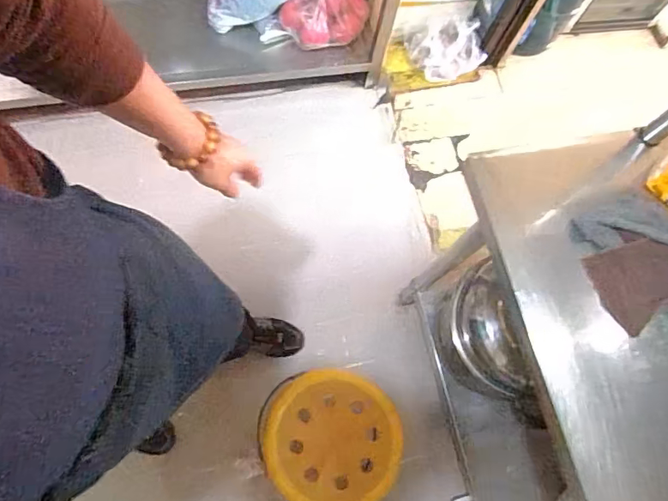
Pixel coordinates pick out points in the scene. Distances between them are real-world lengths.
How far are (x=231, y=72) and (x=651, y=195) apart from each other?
1.324 meters

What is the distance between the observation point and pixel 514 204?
39.94 inches

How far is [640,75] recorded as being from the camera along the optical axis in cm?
211.2

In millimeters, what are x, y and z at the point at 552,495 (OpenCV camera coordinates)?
(512, 574, 1141)

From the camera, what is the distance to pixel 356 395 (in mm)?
1029

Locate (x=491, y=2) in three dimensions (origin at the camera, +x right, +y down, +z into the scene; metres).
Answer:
(0.556, -0.877, 1.712)

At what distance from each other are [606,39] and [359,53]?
3.778 feet

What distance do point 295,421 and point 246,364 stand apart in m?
0.499

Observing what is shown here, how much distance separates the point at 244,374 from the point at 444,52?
136.5 cm

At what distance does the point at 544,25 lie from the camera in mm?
1788

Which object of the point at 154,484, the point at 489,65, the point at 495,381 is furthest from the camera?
the point at 489,65

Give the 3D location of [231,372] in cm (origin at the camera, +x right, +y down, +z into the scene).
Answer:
(-31.2, 37.2, 145.5)

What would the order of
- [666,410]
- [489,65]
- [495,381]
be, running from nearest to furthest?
[666,410], [495,381], [489,65]

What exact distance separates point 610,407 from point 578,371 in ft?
0.302

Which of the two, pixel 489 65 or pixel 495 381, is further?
pixel 489 65

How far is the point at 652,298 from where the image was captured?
28.96 inches

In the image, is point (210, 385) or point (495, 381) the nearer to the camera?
point (495, 381)

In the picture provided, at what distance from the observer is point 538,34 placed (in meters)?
1.817

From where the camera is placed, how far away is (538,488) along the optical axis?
1.162m

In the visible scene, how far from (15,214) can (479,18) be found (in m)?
1.828

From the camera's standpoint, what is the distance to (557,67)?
2.099m

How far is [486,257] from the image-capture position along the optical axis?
3.752 feet

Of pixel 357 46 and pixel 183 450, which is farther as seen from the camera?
pixel 357 46
